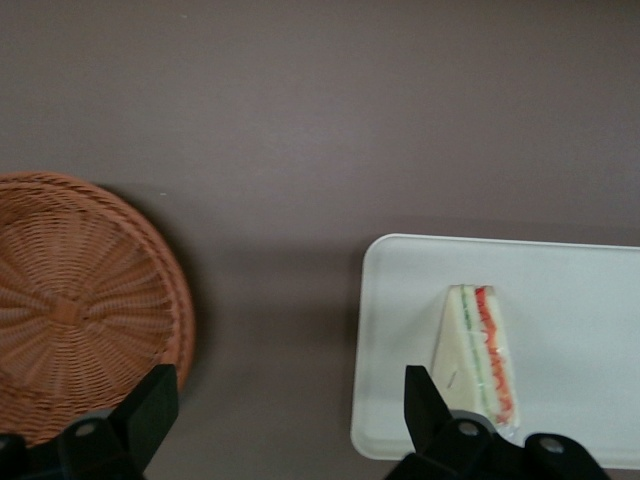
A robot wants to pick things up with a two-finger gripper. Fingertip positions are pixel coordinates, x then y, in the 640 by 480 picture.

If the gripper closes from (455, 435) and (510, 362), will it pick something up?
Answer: No

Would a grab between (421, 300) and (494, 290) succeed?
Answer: No

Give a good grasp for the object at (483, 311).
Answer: [[445, 404], [530, 395]]

